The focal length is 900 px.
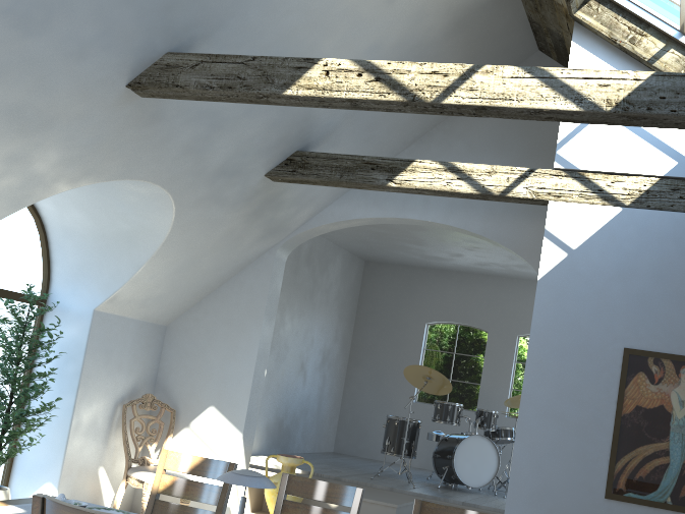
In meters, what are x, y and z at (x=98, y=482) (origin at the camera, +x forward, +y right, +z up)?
(8.19, -2.19, -2.03)

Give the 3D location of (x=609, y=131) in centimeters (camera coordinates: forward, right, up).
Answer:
(653, 195, 92)

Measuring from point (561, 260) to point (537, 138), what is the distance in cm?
189

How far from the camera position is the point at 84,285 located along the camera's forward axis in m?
7.96

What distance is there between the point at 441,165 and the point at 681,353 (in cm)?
226

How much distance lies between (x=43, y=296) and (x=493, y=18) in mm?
4255

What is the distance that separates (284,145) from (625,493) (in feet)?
12.0

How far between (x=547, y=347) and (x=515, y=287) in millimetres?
6739

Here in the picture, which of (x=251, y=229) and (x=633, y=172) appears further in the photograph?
(x=251, y=229)

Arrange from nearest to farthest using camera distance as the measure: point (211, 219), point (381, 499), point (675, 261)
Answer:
point (675, 261)
point (211, 219)
point (381, 499)

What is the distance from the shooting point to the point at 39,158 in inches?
229

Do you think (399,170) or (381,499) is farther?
(381,499)

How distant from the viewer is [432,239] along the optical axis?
11.1m

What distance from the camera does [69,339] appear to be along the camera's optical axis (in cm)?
793

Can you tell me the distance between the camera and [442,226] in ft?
27.3

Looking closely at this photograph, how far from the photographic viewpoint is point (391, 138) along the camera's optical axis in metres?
8.12

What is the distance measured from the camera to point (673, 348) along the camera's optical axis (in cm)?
608

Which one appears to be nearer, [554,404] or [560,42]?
[554,404]

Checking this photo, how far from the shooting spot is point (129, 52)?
5.43m

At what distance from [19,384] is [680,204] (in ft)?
16.8

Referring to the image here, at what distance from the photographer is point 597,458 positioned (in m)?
6.12

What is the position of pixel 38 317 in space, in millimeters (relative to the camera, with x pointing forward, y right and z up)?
(8044, -2646, -527)

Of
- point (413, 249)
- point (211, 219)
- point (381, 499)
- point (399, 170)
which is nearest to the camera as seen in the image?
point (399, 170)
